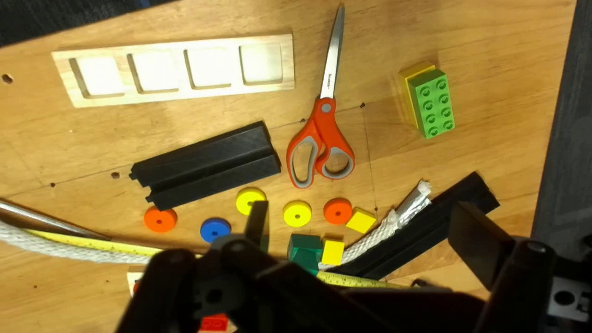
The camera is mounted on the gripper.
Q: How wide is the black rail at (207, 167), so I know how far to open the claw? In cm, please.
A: 6.4 centimetres
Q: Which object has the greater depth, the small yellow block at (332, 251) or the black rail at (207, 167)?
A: the small yellow block
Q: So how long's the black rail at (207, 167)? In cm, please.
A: 15.1 centimetres
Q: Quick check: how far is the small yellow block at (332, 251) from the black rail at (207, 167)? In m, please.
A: 0.204 metres
